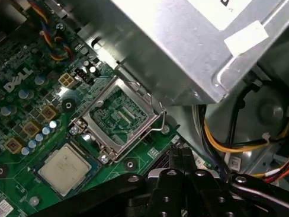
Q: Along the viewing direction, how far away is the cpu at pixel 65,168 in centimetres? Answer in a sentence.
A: From the lens, the cpu at pixel 65,168 is about 19.4 cm away.
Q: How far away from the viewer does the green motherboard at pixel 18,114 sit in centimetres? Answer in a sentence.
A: The green motherboard at pixel 18,114 sits 19.9 cm from the camera.
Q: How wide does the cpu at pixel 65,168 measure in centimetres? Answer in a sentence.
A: The estimated width of the cpu at pixel 65,168 is 3.3 cm.
